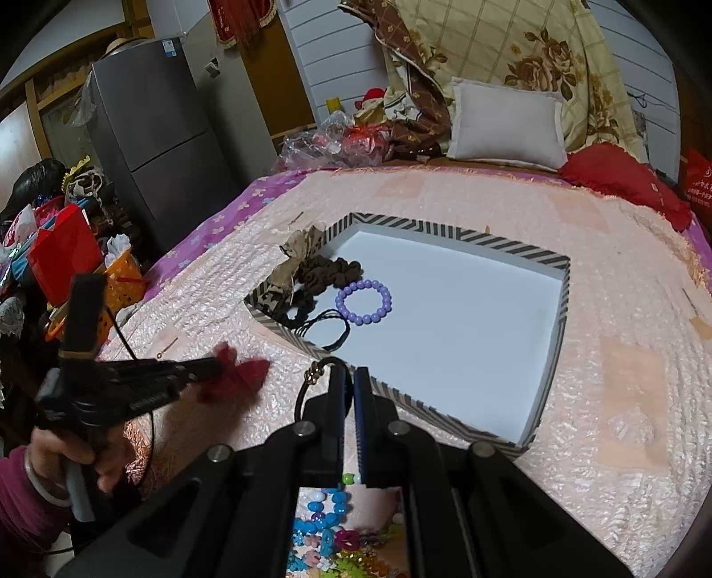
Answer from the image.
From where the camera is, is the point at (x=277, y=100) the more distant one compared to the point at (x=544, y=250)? yes
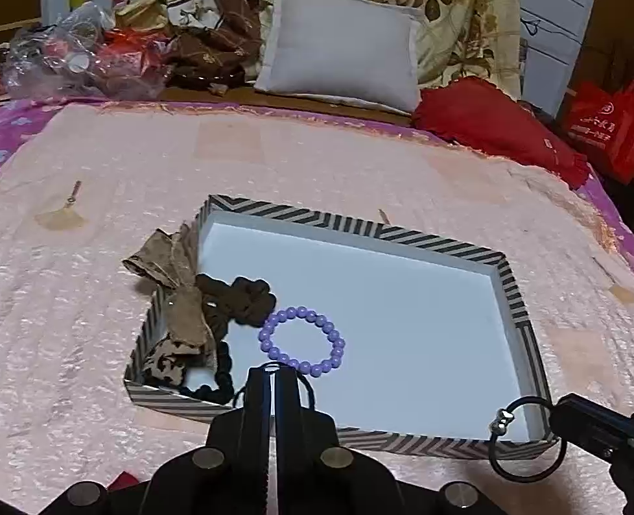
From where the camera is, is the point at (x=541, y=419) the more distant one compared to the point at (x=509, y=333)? no
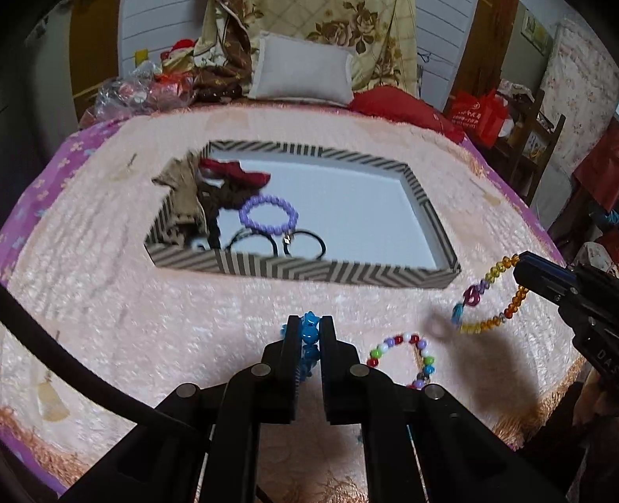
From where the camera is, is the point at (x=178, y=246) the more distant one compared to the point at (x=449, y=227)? no
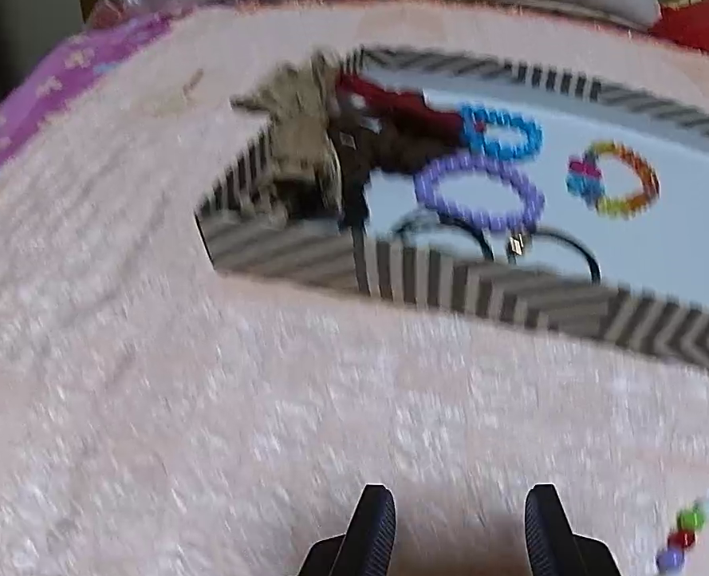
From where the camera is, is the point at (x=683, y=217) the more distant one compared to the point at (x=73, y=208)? no
